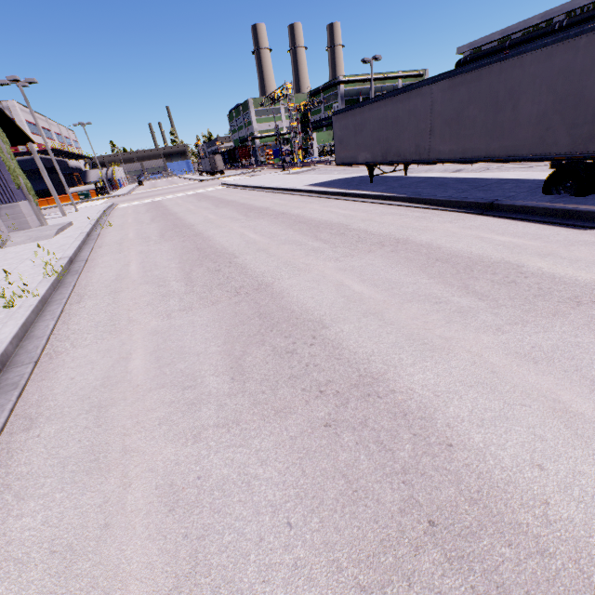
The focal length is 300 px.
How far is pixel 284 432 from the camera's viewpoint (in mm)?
2834

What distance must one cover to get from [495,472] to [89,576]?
2.97 metres

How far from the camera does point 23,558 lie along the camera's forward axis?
7.16ft

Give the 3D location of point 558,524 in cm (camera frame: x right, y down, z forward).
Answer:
(167, 146, 191)

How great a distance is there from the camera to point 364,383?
3258 millimetres

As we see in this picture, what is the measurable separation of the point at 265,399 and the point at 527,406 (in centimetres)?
251

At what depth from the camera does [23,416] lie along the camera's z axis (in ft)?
11.7

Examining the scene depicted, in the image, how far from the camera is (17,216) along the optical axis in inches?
666

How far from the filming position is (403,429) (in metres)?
2.68

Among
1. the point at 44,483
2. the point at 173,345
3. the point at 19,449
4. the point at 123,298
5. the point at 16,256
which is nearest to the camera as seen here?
the point at 44,483

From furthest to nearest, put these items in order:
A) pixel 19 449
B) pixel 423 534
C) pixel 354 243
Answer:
pixel 354 243 → pixel 19 449 → pixel 423 534

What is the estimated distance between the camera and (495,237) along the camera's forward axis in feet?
21.9

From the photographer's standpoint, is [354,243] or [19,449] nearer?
[19,449]

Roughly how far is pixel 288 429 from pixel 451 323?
2.63m

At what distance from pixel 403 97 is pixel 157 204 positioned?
20.0 meters

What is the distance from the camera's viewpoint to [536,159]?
8.28 metres

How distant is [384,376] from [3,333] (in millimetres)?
6318

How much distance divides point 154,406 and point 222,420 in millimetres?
919

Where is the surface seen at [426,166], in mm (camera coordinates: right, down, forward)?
(8764, -8891, 20250)

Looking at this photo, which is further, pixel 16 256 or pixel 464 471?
pixel 16 256

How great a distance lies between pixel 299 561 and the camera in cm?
193

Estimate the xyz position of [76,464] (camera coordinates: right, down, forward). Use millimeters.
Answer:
(-2118, 1601, 2854)

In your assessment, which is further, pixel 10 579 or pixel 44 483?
pixel 44 483
